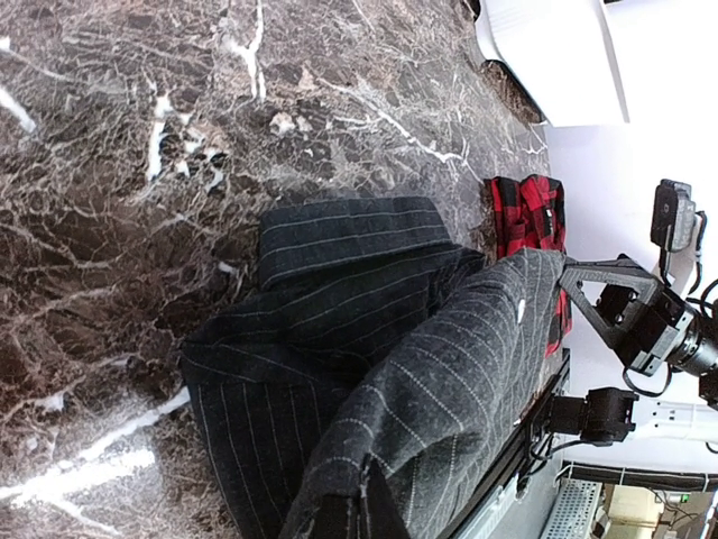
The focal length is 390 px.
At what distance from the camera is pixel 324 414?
0.486ft

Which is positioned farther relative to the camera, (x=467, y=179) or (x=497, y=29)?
(x=497, y=29)

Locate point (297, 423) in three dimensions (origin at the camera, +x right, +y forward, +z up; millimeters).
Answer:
(-21, 145, -61)

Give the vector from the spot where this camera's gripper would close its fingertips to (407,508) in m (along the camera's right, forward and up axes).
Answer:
(0.016, 0.015, -0.022)

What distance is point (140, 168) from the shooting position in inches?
5.38

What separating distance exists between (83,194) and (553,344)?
0.507m

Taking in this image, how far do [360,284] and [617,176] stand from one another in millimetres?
687

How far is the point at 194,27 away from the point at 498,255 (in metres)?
0.355

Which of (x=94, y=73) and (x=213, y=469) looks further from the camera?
(x=213, y=469)

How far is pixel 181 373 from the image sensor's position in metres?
0.148

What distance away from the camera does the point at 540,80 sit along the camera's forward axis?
44.4cm

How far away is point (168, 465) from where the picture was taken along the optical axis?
13.9cm

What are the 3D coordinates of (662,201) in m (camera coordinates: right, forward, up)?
(0.247, 0.230, 0.055)

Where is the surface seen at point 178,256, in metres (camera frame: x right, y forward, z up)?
(-0.071, 0.150, 0.006)

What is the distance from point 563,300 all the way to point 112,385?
524mm

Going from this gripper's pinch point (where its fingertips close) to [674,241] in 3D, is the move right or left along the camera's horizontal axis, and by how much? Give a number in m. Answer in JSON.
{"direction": "right", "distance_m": 0.245}

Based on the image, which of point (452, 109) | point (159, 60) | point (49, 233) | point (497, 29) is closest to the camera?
point (49, 233)

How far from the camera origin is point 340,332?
18.0 centimetres

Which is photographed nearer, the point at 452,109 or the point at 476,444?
the point at 476,444

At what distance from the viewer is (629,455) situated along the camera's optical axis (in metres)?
0.613

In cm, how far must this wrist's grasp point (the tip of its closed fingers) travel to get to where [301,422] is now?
5.7

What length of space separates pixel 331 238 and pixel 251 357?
74 millimetres

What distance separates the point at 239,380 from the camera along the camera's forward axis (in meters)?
0.146

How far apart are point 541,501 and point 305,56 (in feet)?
2.661

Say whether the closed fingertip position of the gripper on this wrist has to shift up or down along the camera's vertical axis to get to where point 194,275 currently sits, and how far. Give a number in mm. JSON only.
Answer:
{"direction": "up", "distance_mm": 52}

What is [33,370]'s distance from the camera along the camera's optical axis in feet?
0.336

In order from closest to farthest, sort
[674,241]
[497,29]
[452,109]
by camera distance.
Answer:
[674,241]
[452,109]
[497,29]
